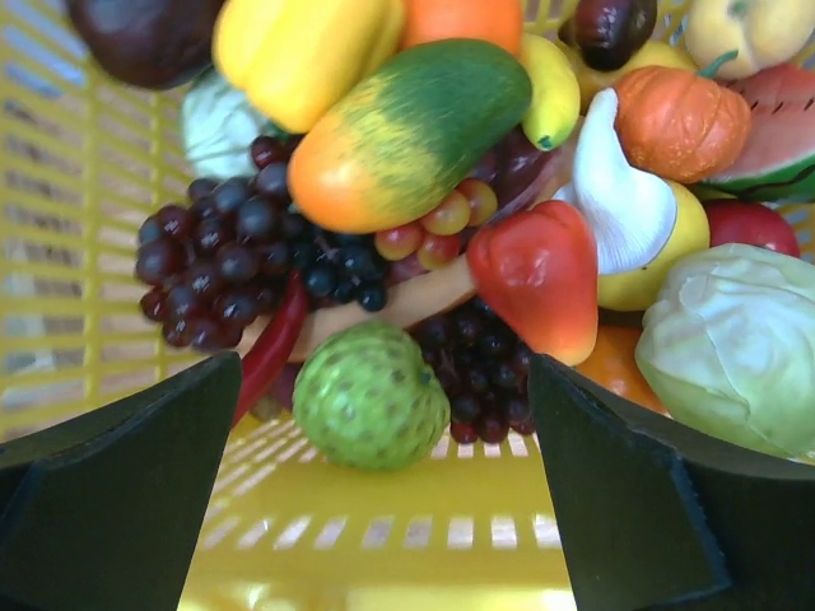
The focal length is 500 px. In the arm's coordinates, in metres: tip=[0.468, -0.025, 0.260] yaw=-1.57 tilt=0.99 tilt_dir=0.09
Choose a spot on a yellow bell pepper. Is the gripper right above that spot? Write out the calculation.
Yellow bell pepper: at (296, 54)
Where the gripper would land: (415, 365)
Offset right in the image ≈ -0.049 m
Offset up in the image ≈ 0.136 m
Image right, in the arm's axes = (cos(yaw), sin(yaw)) = (cos(-1.57), sin(-1.57)) = (0.001, -1.000)
Image up, in the arm's axes = (-sin(yaw), cos(yaw)) = (1.000, 0.001)
Move = offset right · image right + offset up · image up = -0.049 · (0.001, -1.000) + 0.136 · (1.000, 0.001) = (0.136, 0.049) m
New position = tip + move = (0.468, -0.025) + (0.136, 0.049) = (0.604, 0.024) m
Distance to move = √(0.136² + 0.049²) = 0.145 m
Lined up (within 0.02 m)? 0.145 ≥ 0.02, so no
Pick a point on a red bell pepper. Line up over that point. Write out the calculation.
Red bell pepper: at (532, 260)
Where the gripper would land: (415, 365)
Offset right in the image ≈ 0.054 m
Offset up in the image ≈ 0.046 m
Image right, in the arm's axes = (cos(yaw), sin(yaw)) = (cos(-1.57), sin(-1.57)) = (0.001, -1.000)
Image up, in the arm's axes = (-sin(yaw), cos(yaw)) = (1.000, 0.001)
Move = offset right · image right + offset up · image up = 0.054 · (0.001, -1.000) + 0.046 · (1.000, 0.001) = (0.046, -0.054) m
New position = tip + move = (0.468, -0.025) + (0.046, -0.054) = (0.514, -0.079) m
Distance to move = √(0.046² + (-0.054)²) = 0.071 m
Lined up before moving (within 0.02 m)? 0.071 ≥ 0.02, so no
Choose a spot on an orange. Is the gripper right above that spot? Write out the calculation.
Orange: at (431, 19)
Where the gripper would land: (415, 365)
Offset right in the image ≈ 0.008 m
Offset up in the image ≈ 0.170 m
Image right, in the arm's axes = (cos(yaw), sin(yaw)) = (cos(-1.57), sin(-1.57)) = (0.001, -1.000)
Image up, in the arm's axes = (-sin(yaw), cos(yaw)) = (1.000, 0.001)
Move = offset right · image right + offset up · image up = 0.008 · (0.001, -1.000) + 0.170 · (1.000, 0.001) = (0.170, -0.008) m
New position = tip + move = (0.468, -0.025) + (0.170, -0.008) = (0.638, -0.033) m
Distance to move = √(0.170² + (-0.008)²) = 0.170 m
Lined up (within 0.02 m)? 0.170 ≥ 0.02, so no
